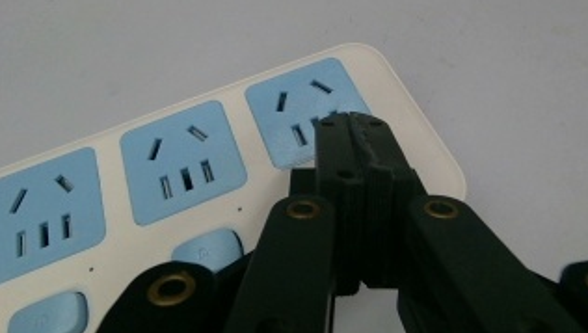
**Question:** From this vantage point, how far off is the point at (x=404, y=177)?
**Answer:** Close to 8.1 cm.

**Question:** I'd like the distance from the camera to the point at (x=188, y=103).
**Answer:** Depth: 13.7 cm.

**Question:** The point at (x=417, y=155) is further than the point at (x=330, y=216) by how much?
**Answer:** Close to 4.6 cm.

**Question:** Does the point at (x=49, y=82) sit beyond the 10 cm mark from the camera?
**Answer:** Yep

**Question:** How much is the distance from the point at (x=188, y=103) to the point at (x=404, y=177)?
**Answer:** Just about 8.4 cm.

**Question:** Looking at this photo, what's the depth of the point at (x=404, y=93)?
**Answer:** 13.1 cm from the camera.

